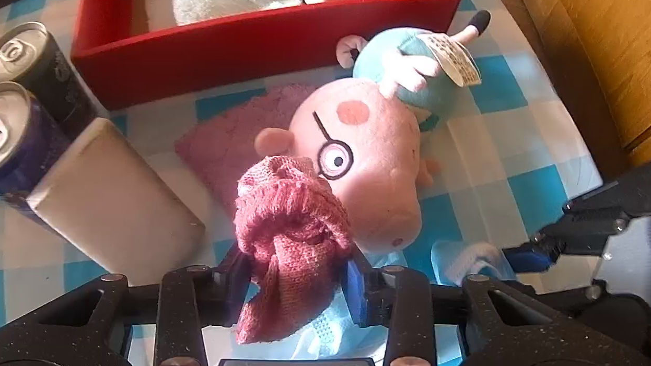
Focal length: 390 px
[request] Confirm or deny: the pink knitted cloth at 291,222 is wider than 5cm.
[reply] no
[request] How far does the pink knitted cloth at 291,222 extend at its longest?
[reply] 6.1cm
[request] Of the pink knitted cloth at 291,222 and the red cardboard box, which has the smaller depth?
[reply] the pink knitted cloth
